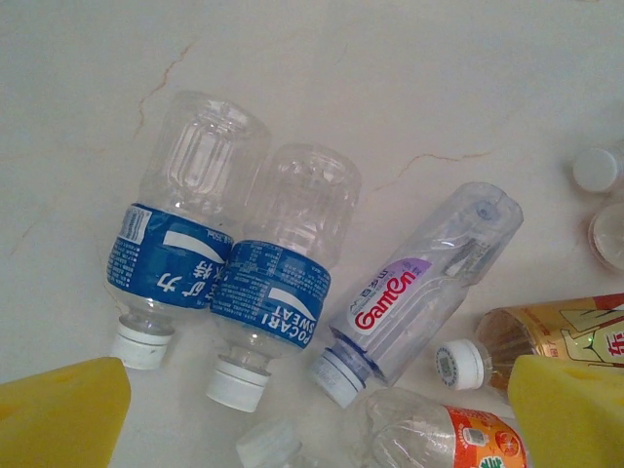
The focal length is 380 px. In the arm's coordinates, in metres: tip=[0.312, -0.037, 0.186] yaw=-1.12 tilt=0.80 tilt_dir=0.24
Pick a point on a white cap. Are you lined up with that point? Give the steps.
White cap: pixel (237, 387)
Where the gripper would land if lowered straight down: (270, 370)
Gap right in the picture ≈ -0.018 m
Gap up in the picture ≈ -0.008 m
Picture right, in the arm's axes = (cos(yaw), sin(yaw)) = (cos(-1.12), sin(-1.12)) = (0.436, -0.900)
Picture up, in the arm's axes = (-sin(yaw), cos(yaw)) = (0.900, 0.436)
Move = gap right · picture right + gap up · picture up = -0.018 · (0.436, -0.900) + (-0.008) · (0.900, 0.436) = (-0.015, 0.013) m
New position = tip + move = (0.312, -0.037) + (-0.015, 0.013) = (0.297, -0.024) m
Length of the move = √((-0.015)² + 0.013²) = 0.01985 m
Lined up (within 0.02 m)? 0.01985 < 0.02, so yes
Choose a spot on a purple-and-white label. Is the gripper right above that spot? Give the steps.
Purple-and-white label: pixel (395, 280)
Where the gripper would land if lowered straight down: (270, 370)
Gap right in the picture ≈ 0.073 m
Gap up in the picture ≈ 0.051 m
Picture right, in the arm's axes = (cos(yaw), sin(yaw)) = (cos(-1.12), sin(-1.12)) = (0.436, -0.900)
Picture up, in the arm's axes = (-sin(yaw), cos(yaw)) = (0.900, 0.436)
Move = gap right · picture right + gap up · picture up = 0.073 · (0.436, -0.900) + 0.051 · (0.900, 0.436) = (0.078, -0.043) m
New position = tip + move = (0.312, -0.037) + (0.078, -0.043) = (0.390, -0.080) m
Length of the move = √(0.078² + (-0.043)²) = 0.089 m
Lined up (within 0.02 m)? 0.089 ≥ 0.02, so no
